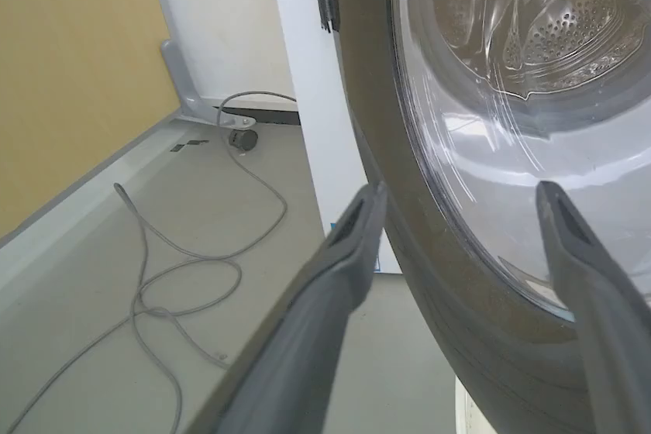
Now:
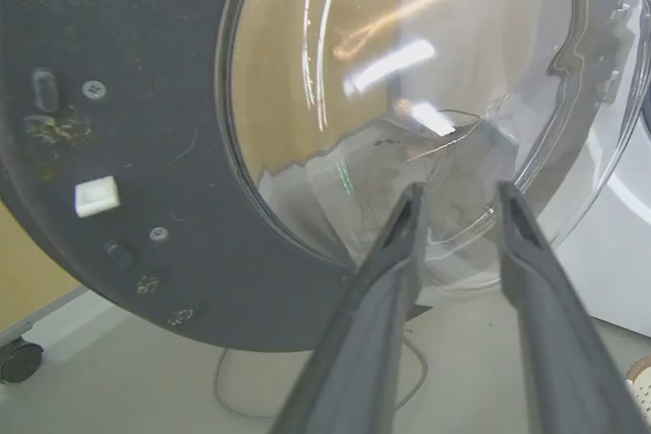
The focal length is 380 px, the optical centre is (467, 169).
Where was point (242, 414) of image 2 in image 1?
out of view
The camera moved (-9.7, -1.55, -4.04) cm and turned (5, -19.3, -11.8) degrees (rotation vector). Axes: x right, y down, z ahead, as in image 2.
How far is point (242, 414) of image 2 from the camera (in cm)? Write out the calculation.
Match in image 1: out of view, so can't triangulate
Estimated depth ≈ 53.2 cm
